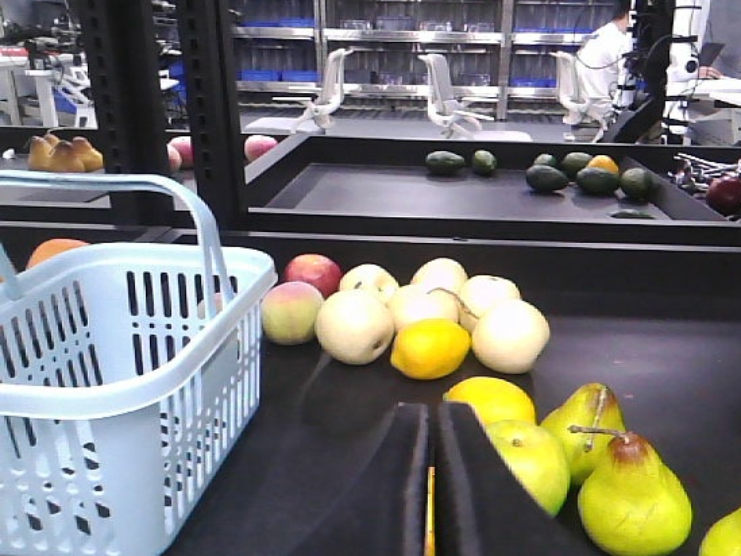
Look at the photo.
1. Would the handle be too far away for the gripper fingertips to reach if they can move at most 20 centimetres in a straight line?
yes
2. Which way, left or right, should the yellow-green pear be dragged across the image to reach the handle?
left
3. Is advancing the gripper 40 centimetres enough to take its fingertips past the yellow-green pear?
yes
